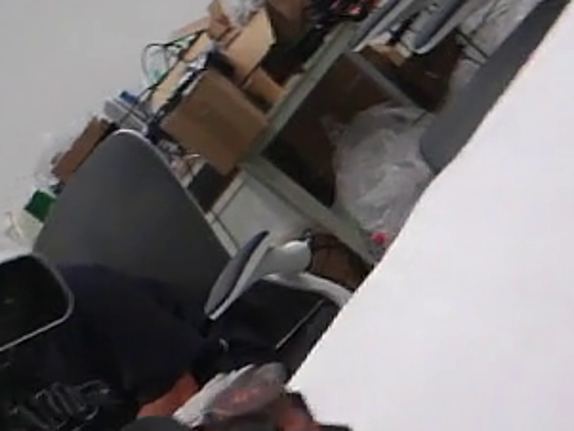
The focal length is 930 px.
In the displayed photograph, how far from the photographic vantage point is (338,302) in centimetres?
208.1

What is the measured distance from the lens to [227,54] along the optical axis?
220.0 cm

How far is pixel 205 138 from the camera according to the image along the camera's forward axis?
2.002 meters

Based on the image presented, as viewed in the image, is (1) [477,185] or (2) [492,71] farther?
(2) [492,71]

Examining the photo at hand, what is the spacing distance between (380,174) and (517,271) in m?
1.863

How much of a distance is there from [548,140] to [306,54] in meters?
1.571

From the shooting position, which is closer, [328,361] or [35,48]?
[328,361]

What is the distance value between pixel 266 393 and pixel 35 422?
9.6cm

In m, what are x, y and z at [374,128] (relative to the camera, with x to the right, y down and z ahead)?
(0.234, -0.231, 2.488)

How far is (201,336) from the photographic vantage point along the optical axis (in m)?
1.881

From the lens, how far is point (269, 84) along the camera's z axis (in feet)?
6.921

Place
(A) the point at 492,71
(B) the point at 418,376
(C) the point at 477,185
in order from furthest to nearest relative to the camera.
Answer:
1. (A) the point at 492,71
2. (C) the point at 477,185
3. (B) the point at 418,376

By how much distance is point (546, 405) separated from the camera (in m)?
0.426

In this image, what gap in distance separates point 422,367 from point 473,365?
0.196 feet

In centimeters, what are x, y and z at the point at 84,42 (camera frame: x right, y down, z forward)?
(-76.8, -65.4, 356.9)

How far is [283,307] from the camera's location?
6.877ft

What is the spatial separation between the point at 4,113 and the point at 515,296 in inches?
128.76

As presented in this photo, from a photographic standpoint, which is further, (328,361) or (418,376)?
(328,361)

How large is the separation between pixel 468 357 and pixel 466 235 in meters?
0.140

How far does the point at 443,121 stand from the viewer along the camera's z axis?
1.960m

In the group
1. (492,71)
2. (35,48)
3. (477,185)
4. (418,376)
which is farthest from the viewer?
(35,48)

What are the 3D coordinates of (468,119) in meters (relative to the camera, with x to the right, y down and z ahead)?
(0.355, -0.188, 1.833)

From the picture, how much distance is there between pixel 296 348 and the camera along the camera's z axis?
6.657 ft
